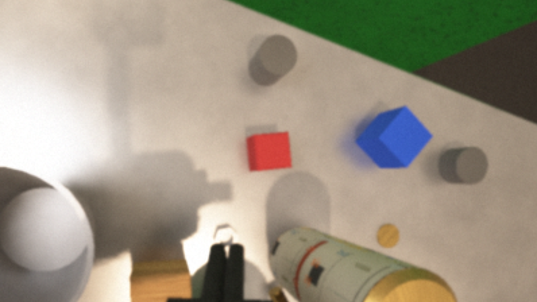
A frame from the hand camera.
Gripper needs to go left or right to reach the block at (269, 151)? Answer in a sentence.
With respect to the fingers, the block at (269, 151) is located on the right.
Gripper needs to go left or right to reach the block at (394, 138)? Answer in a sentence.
With respect to the fingers, the block at (394, 138) is located on the right.
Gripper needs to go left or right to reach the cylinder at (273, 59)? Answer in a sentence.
With respect to the fingers, the cylinder at (273, 59) is located on the right.
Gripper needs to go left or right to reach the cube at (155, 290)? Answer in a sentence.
With respect to the fingers, the cube at (155, 290) is located on the left.
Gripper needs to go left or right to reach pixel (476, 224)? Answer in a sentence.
With respect to the fingers, pixel (476, 224) is located on the right.
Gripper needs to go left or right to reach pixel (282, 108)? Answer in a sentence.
With respect to the fingers, pixel (282, 108) is located on the right.
